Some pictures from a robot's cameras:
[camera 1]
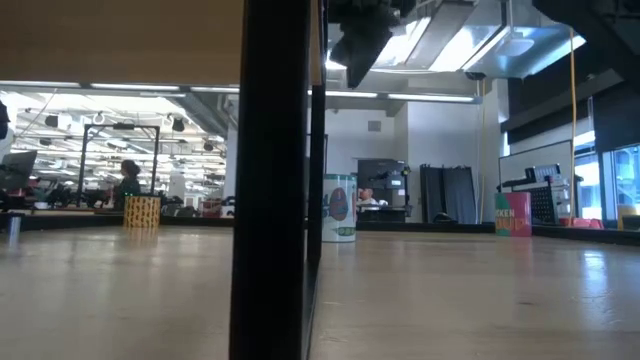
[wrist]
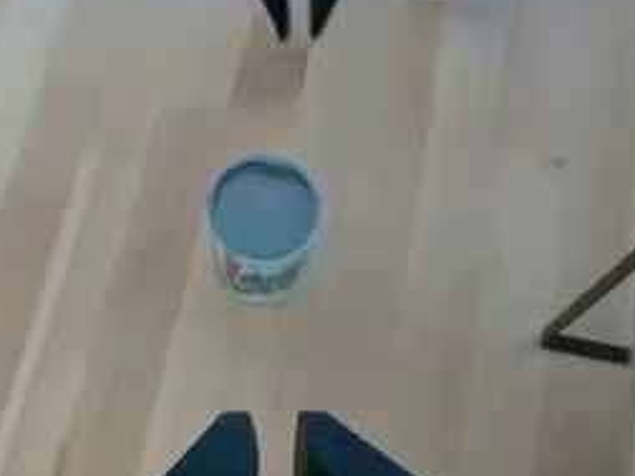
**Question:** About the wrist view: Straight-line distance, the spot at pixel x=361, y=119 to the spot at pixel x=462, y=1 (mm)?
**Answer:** 130

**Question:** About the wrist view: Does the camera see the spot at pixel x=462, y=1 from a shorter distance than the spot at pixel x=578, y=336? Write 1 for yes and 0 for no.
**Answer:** 0

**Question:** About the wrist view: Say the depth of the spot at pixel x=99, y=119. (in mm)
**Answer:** 587

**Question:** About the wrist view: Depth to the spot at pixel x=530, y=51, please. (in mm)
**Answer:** 635

